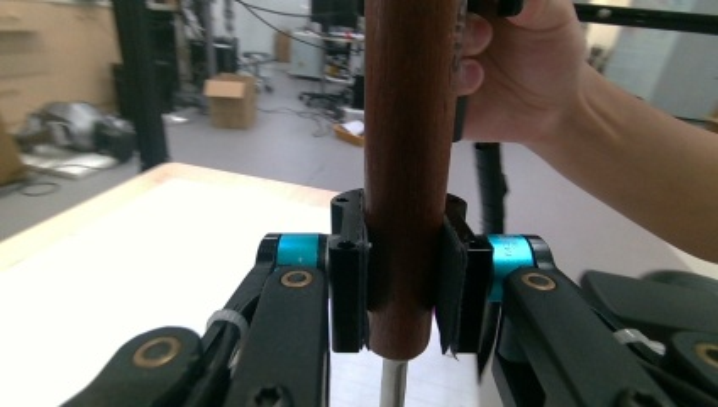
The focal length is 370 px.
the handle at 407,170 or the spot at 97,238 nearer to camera handle at 407,170
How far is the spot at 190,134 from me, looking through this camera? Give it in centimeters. 270.9
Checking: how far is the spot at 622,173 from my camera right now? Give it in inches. 8.7
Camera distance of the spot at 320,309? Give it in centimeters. 6.3
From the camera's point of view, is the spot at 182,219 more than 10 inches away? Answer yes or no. yes
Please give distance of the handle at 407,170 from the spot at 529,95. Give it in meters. 0.138
